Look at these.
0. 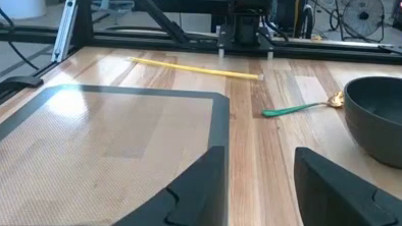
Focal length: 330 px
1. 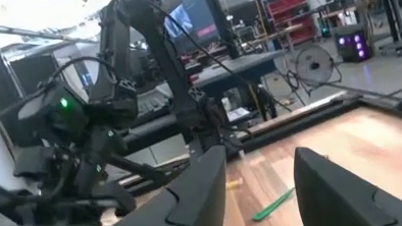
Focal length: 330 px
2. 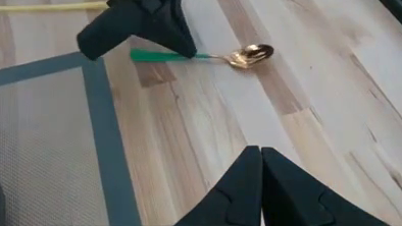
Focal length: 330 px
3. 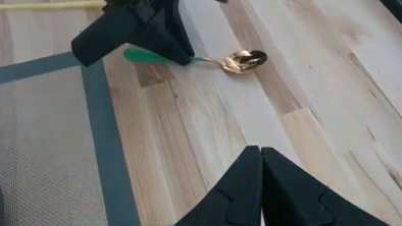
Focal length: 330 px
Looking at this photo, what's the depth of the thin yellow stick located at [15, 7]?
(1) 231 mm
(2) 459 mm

(2)

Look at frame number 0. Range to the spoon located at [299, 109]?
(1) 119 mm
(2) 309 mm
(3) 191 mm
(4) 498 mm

(4)

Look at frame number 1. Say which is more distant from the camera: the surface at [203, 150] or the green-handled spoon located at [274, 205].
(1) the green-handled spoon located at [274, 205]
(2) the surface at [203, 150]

(2)

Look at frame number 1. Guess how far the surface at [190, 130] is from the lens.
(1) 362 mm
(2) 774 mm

(2)

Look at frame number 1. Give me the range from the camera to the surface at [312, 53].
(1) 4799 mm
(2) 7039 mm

(1)

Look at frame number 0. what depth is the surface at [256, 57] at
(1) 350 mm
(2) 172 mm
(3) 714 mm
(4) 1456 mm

(3)

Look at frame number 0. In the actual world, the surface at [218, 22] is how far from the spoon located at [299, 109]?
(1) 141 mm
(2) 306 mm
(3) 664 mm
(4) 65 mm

(3)

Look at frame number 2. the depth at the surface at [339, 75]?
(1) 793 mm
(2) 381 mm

(2)

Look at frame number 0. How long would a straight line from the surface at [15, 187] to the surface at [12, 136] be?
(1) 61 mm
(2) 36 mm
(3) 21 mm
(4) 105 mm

(4)

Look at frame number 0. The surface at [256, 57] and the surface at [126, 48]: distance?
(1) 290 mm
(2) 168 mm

(1)

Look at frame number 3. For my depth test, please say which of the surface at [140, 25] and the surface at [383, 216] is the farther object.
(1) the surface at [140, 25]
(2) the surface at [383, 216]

(1)

